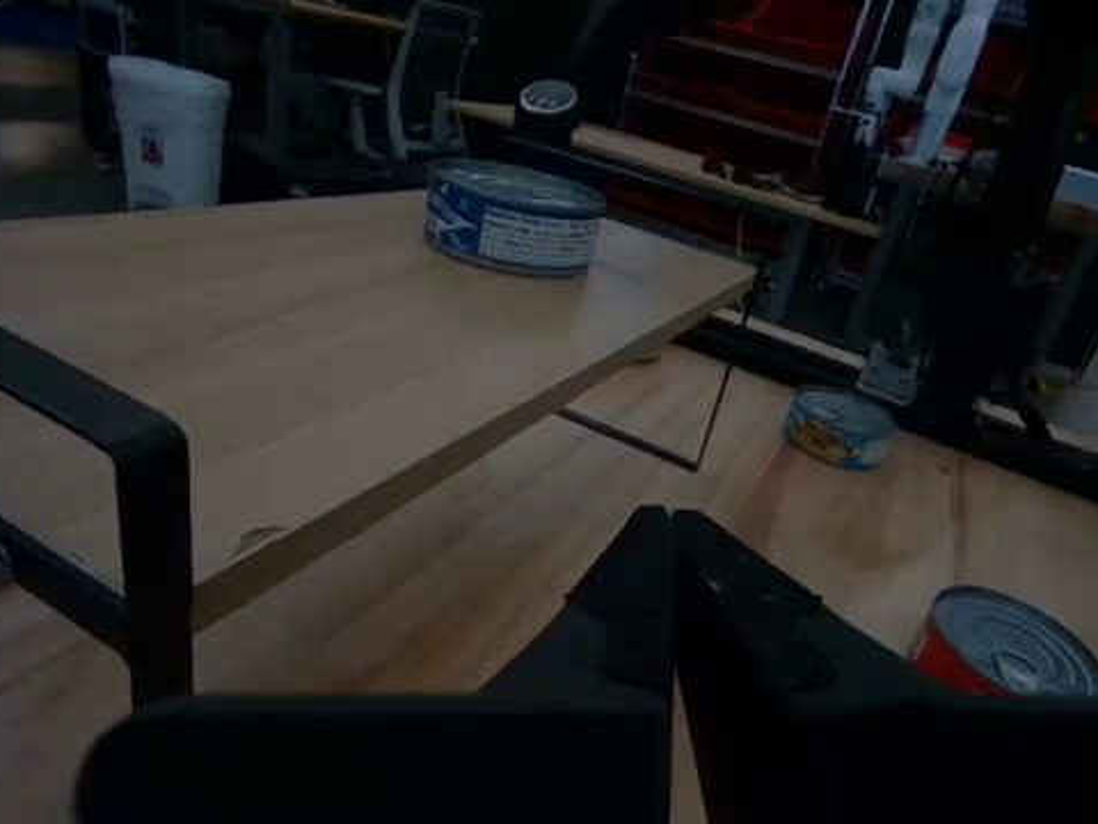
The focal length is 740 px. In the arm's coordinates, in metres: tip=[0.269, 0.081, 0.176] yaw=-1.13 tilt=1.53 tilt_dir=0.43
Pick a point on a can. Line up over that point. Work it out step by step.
Can: pixel (511, 220)
Spot straight below the gripper: below the picture
Offset right in the picture ≈ -0.058 m
Offset up in the picture ≈ 0.238 m
Picture right, in the arm's axes = (cos(yaw), sin(yaw)) = (cos(-1.13), sin(-1.13)) = (0.427, -0.904)
Picture up, in the arm's axes = (-sin(yaw), cos(yaw)) = (0.904, 0.427)
Move = offset right × picture right + offset up × picture up = -0.058 × (0.427, -0.904) + 0.238 × (0.904, 0.427) = (0.190, 0.154) m
New position = tip + move = (0.269, 0.081) + (0.190, 0.154) = (0.459, 0.235) m
Length of the move = √(0.190² + 0.154²) = 0.245 m
Lined up before the move (within 0.02 m)? 0.245 ≥ 0.02, so no
